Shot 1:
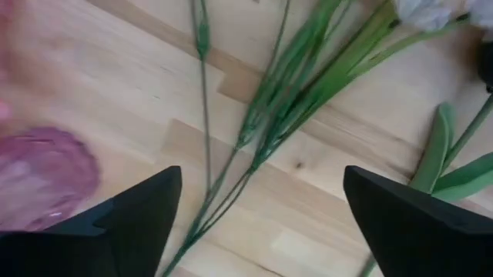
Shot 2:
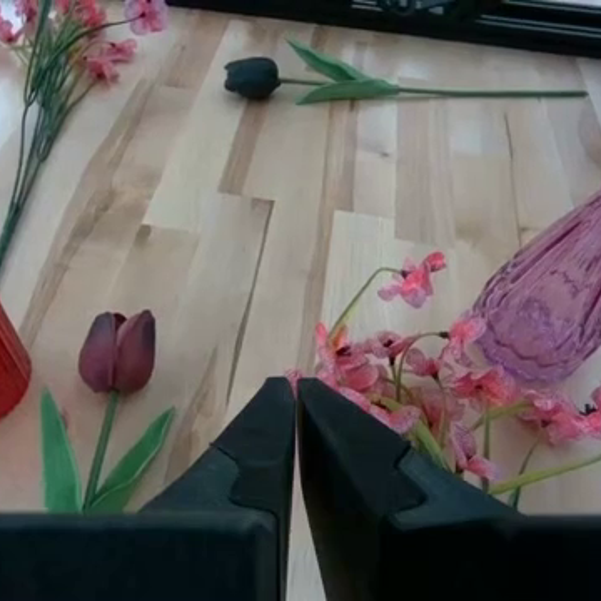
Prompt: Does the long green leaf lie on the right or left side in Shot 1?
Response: right

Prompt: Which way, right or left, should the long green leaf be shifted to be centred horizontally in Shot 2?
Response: right

